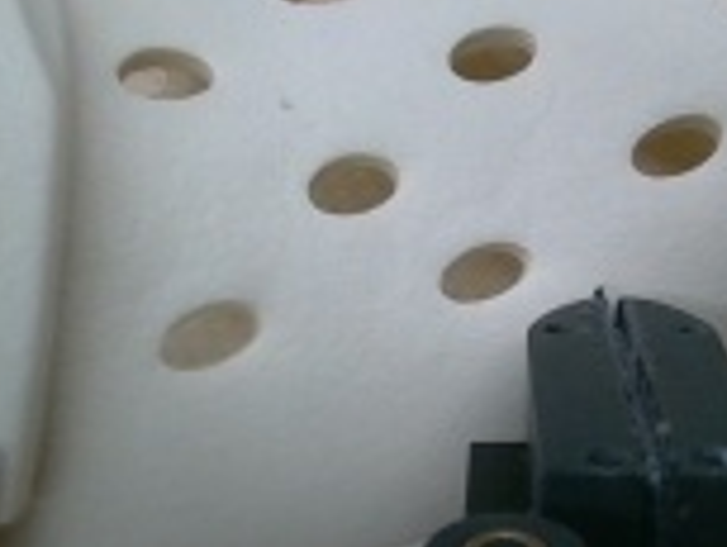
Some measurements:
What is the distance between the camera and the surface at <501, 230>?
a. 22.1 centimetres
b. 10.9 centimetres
b
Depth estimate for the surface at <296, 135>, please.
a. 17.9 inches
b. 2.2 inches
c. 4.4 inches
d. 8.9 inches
c
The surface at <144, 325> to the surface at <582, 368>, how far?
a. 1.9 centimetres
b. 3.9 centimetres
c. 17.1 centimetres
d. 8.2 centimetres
b
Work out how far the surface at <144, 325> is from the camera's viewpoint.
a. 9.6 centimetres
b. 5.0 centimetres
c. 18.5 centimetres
a
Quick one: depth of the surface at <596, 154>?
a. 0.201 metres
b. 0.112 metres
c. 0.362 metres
b
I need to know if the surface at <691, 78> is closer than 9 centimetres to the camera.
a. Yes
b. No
b
